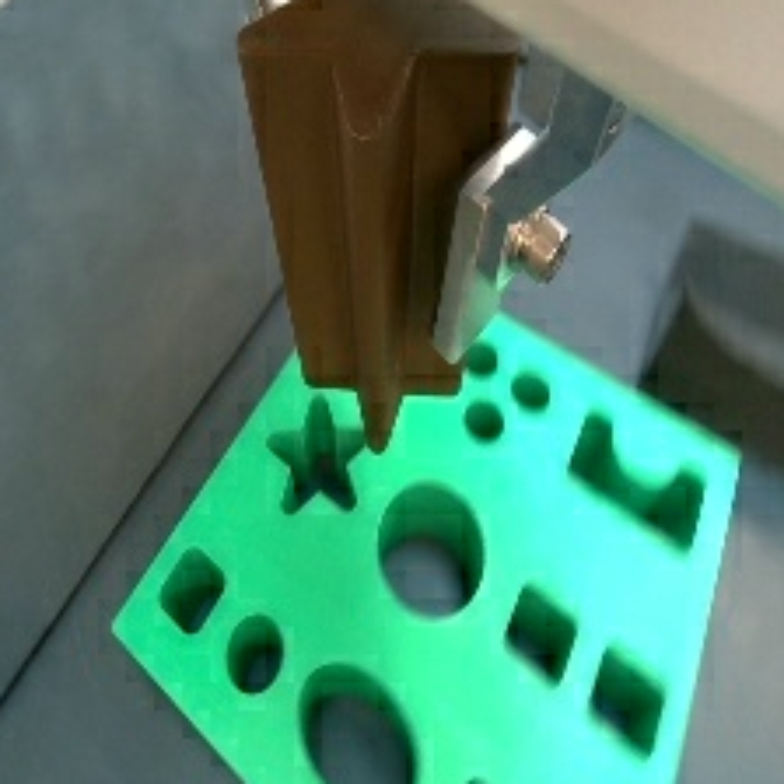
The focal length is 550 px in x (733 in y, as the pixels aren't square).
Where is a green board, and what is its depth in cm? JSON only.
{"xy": [582, 519], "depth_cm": 27.0}
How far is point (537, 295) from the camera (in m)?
0.40
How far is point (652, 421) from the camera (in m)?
0.29
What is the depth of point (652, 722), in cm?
23.4
